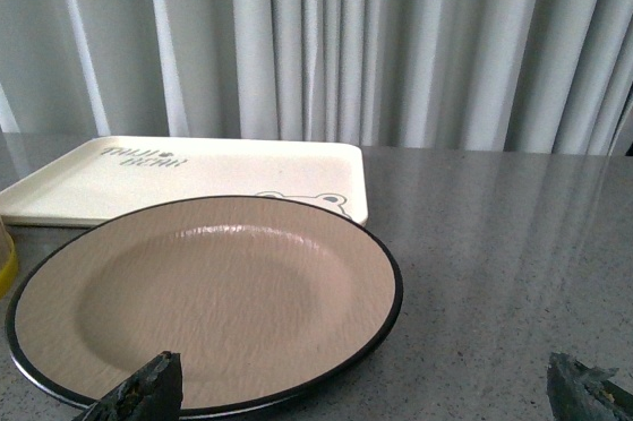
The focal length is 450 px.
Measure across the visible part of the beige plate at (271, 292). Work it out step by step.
Physical size ≈ 21.1 cm
Opposite edges: (9, 340), (399, 275)
Size in pixels = sqrt((399 - 9)^2 + (340 - 275)^2) = 395 px
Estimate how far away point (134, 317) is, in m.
0.281
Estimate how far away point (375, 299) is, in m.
0.263
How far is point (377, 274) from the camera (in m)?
0.284
